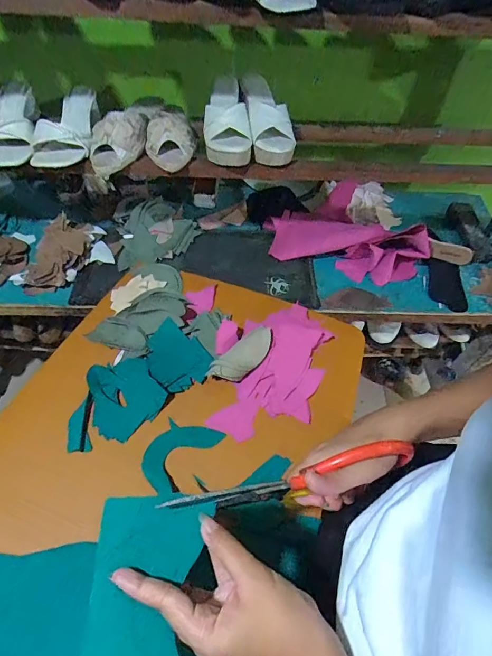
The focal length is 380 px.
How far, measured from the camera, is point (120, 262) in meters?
0.918

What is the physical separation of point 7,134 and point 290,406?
71.0 centimetres

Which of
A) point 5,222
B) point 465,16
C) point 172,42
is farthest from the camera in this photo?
point 5,222

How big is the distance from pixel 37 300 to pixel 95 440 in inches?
17.86

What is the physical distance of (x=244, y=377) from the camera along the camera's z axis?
1.993ft

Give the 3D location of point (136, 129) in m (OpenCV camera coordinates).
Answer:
(-0.205, -0.373, 0.719)

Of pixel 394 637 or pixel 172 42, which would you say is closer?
pixel 394 637

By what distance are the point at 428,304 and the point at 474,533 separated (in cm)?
80.6

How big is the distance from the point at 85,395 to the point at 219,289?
315 mm

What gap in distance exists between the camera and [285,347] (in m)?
0.639

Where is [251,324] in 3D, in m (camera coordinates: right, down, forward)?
(0.010, -0.006, 0.692)

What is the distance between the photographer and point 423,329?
3.507ft

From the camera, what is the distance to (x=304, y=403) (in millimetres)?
589

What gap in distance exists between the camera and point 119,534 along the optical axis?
0.986ft

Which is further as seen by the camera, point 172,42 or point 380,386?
point 380,386

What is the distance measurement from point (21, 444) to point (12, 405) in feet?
0.237

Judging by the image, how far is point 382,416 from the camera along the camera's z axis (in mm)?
343

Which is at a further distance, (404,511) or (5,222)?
(5,222)

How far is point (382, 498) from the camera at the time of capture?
0.320 m

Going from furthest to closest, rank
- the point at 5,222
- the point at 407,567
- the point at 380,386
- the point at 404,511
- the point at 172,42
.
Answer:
1. the point at 380,386
2. the point at 5,222
3. the point at 172,42
4. the point at 404,511
5. the point at 407,567

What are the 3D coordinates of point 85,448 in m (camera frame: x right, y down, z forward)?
(-0.230, 0.173, 0.549)

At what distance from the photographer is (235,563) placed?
26.1cm

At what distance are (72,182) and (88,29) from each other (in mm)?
348
